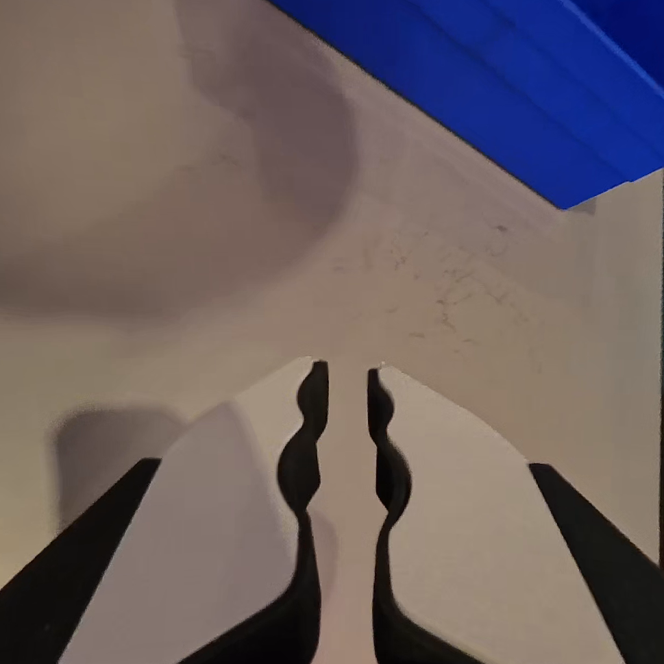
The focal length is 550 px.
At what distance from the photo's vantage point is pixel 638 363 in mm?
408

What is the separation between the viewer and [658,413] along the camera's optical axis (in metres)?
0.40

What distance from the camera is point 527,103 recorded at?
1.115 ft

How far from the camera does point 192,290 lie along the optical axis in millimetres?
257

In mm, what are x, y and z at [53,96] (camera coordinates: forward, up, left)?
(256, 96, 117)

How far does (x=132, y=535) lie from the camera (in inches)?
2.99

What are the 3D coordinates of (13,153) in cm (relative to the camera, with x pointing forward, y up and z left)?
(23.9, 6.9, 12.7)

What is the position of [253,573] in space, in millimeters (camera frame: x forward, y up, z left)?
(70, -33, 10)

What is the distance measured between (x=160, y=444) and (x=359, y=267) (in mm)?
143

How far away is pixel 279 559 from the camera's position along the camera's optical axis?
0.236ft

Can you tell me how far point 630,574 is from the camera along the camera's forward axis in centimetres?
6.9

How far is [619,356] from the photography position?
15.72 inches

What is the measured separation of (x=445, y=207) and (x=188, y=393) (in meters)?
0.20

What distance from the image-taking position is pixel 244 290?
269 mm
